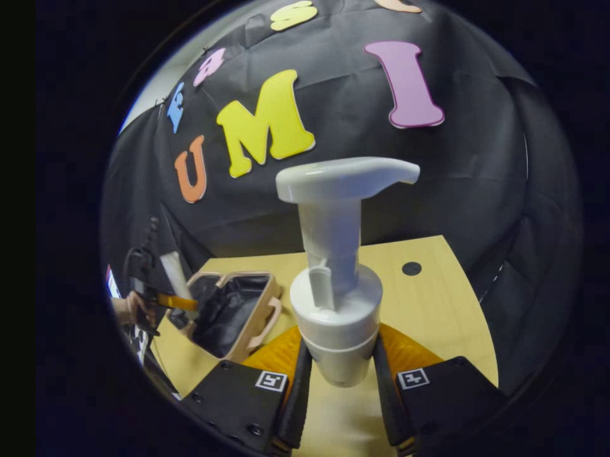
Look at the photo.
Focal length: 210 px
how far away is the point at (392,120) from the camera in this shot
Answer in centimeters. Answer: ~46.7 centimeters
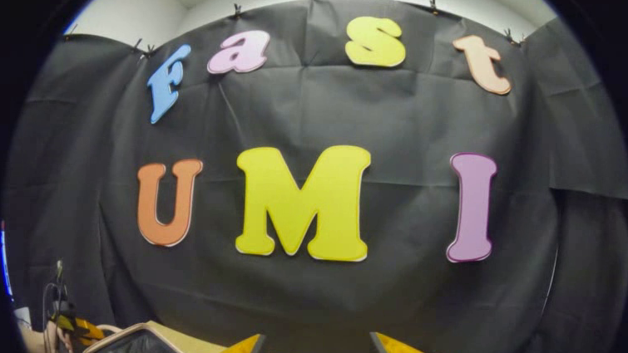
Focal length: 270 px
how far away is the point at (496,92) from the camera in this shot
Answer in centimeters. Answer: ~70.1 centimeters
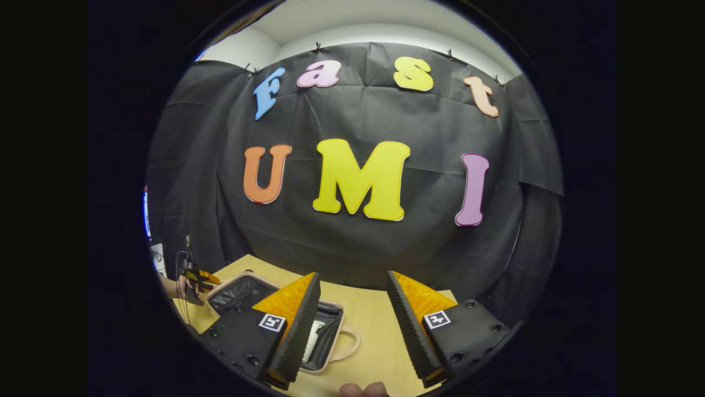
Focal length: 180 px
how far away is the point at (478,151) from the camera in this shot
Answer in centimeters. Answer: ~54.1 centimeters
